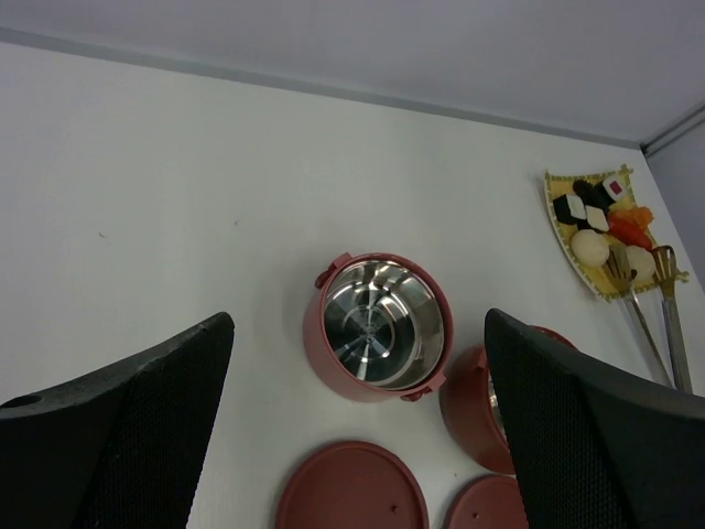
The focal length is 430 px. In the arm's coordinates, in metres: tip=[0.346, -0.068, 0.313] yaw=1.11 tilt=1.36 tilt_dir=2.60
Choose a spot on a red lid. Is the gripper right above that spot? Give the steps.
Red lid: pixel (354, 485)
Going straight down, the gripper lands at: (249, 422)
Gap right in the image ~ 0.102 m
Gap up in the image ~ -0.054 m
Image right, in the arm's axes = (cos(yaw), sin(yaw)) = (cos(1.11), sin(1.11)) = (0.445, 0.896)
Image up, in the arm's axes = (-sin(yaw), cos(yaw)) = (-0.896, 0.445)
Move = gap right * image right + gap up * image up = 0.102 * (0.445, 0.896) + (-0.054) * (-0.896, 0.445) = (0.094, 0.067) m
Target = tip + move = (0.346, -0.068) + (0.094, 0.067) = (0.440, -0.001) m
Length of the move = sqrt(0.094**2 + 0.067**2) = 0.115 m
Lined up (within 0.02 m)? 0.115 >= 0.02, so no
